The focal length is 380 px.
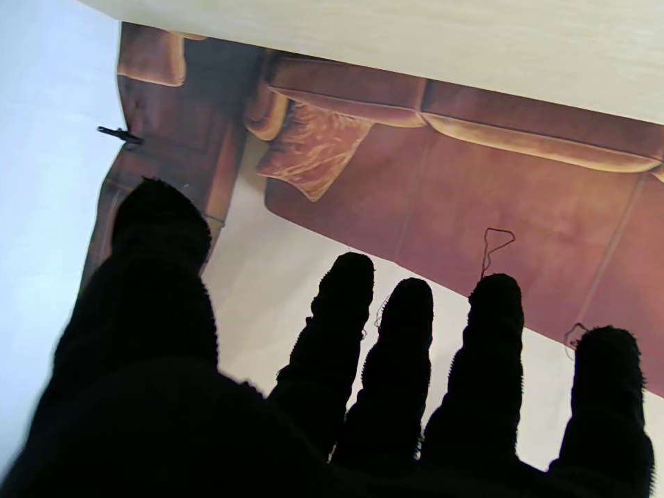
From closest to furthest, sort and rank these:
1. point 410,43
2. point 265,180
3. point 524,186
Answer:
point 410,43 → point 524,186 → point 265,180

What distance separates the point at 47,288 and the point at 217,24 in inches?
37.80

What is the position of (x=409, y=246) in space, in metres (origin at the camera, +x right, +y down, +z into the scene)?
(0.152, -0.005, 0.736)

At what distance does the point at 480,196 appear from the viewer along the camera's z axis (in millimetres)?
664

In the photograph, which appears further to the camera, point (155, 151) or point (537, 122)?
point (155, 151)

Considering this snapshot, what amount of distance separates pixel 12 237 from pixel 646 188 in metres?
1.402

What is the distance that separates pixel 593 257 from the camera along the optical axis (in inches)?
22.15

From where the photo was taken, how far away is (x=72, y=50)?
92.8 cm

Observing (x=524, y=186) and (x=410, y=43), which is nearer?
(x=410, y=43)

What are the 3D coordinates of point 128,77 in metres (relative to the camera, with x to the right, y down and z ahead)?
(-0.532, -0.447, 0.982)

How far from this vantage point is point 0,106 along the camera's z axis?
886 millimetres

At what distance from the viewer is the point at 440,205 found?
0.704 meters

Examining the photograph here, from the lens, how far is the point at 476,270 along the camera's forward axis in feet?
2.176

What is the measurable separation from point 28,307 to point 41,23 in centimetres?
78.3

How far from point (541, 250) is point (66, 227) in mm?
1220

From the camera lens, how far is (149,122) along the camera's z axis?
0.976 m

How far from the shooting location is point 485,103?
2.143 feet

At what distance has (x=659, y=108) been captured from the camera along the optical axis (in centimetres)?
40.7

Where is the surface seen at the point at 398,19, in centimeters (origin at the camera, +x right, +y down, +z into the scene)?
(7.4, -25.5, 41.9)

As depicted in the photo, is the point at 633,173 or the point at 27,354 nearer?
the point at 633,173

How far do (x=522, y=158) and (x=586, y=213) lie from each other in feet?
0.429

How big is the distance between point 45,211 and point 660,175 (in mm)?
1360

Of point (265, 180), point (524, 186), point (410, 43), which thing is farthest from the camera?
point (265, 180)
